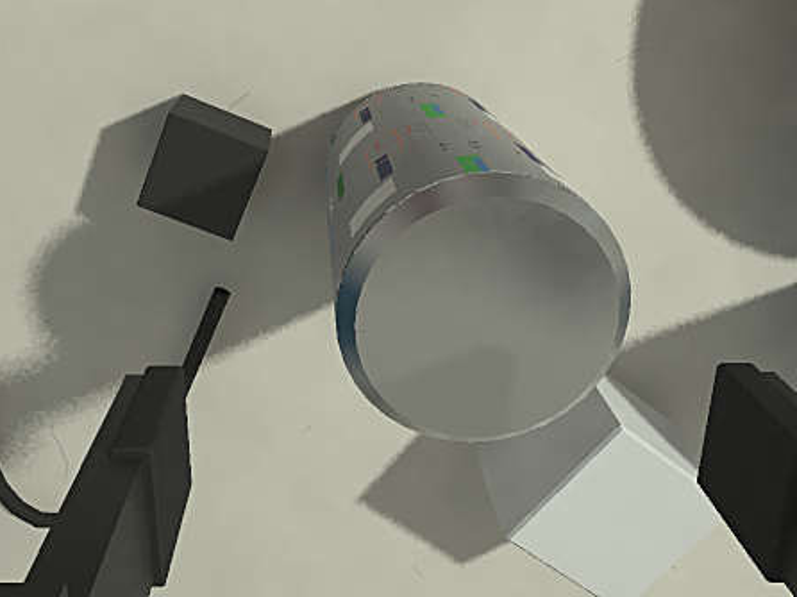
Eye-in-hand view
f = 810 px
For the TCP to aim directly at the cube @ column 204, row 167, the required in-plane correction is 6.0 cm left and 1.7 cm up.
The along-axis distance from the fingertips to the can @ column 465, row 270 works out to 3.5 cm.
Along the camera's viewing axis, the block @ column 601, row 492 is 27.4 cm out.
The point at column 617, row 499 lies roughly 16.1 cm from the fingertips.
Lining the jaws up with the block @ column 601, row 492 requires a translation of 7.0 cm right and 9.1 cm down.
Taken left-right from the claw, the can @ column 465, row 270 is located 0.8 cm right.
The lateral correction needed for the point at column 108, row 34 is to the left.
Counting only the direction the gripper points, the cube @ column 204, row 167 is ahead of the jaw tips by 12.3 cm.
